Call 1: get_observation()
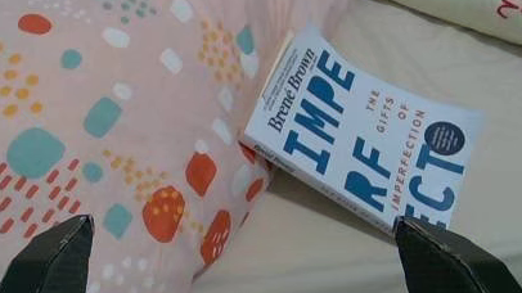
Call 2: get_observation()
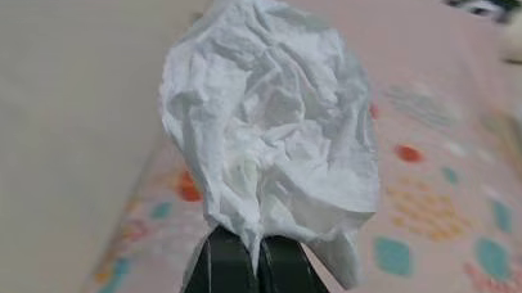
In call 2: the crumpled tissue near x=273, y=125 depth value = 0.120 meters.
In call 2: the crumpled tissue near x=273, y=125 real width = 0.053 meters.
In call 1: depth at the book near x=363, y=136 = 0.469 meters.
